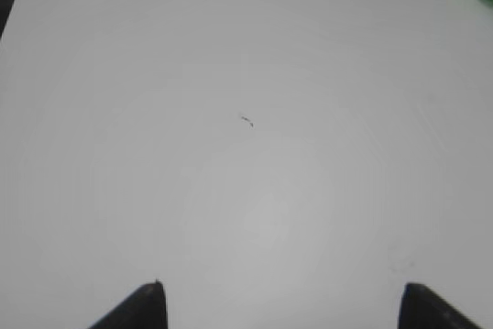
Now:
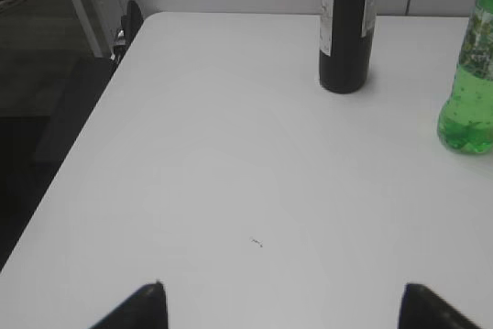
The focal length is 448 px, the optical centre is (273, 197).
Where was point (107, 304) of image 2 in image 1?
[97, 206]
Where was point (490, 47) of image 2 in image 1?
out of view
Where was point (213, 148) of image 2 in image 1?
[207, 7]
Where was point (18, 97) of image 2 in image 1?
out of view
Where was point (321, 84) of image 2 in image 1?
out of view
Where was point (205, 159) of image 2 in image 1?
[198, 23]
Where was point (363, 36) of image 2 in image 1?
out of view
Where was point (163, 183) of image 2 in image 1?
[149, 56]
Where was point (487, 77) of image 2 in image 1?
out of view
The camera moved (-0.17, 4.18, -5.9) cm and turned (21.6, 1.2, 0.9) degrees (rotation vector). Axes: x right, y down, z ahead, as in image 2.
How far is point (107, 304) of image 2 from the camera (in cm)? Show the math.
Same point in image 1: (97, 206)
Lens distortion: small
Without the rotation = (97, 206) rotated by (-21.6, -1.2, -0.9) degrees = (72, 389)
Parallax in y = 389 - 304 = 85 px
Pixels from centre = 389 - 197 = 192 px
Depth = (focal length × move down - pixels from centre × move ahead) / parallax = (448 × 4.18 - 192 × (-5.9)) / 85 = (1872.64 - (-1132.8)) / 85 = 3005.44 / 85 = 35.4 cm
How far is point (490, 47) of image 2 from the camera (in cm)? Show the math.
Same point in image 1: out of view, so can't triangulate
Depth by eye ≈ 36.7 cm
